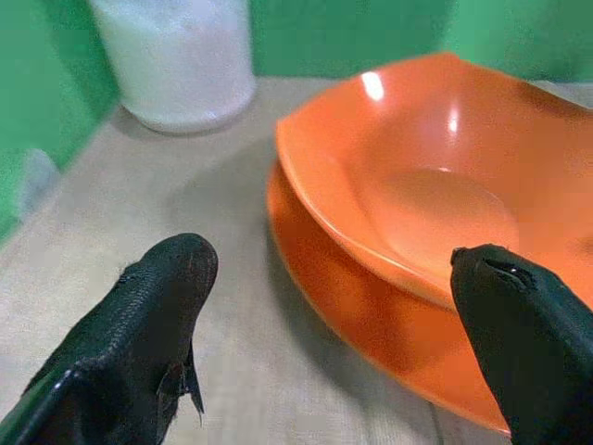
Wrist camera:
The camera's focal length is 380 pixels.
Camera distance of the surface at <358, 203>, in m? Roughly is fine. 0.22 m, roughly.
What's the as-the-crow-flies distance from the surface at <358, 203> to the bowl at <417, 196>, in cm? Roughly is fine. 5 cm or so.
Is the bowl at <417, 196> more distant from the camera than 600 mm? nope
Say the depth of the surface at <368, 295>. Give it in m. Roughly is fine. 0.18 m from the camera.
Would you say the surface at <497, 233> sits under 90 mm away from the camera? nope
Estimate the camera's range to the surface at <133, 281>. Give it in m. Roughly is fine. Maybe 0.07 m.
